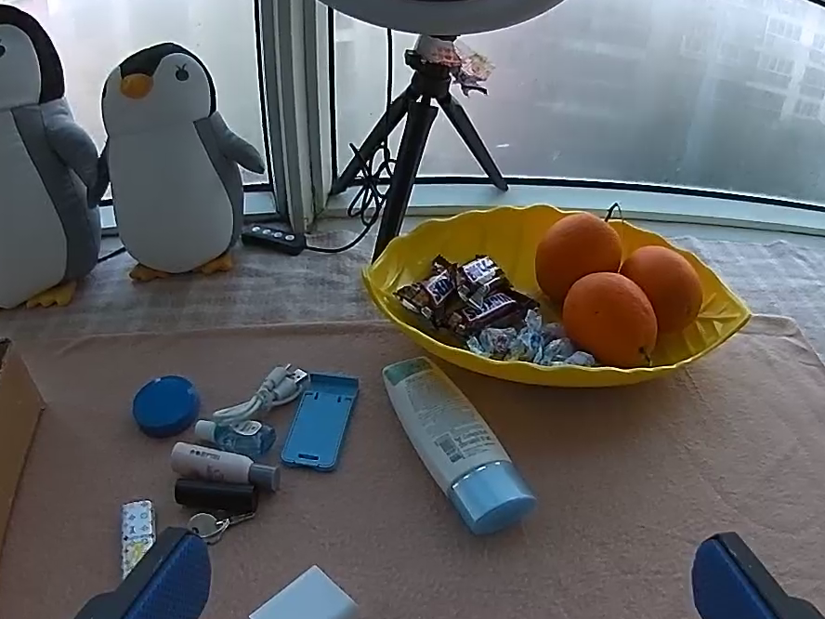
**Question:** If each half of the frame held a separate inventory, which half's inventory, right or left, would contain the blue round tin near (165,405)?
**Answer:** Left.

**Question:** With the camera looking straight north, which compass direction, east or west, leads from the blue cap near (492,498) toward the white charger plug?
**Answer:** West.

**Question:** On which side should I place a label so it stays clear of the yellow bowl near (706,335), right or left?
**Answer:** Left.

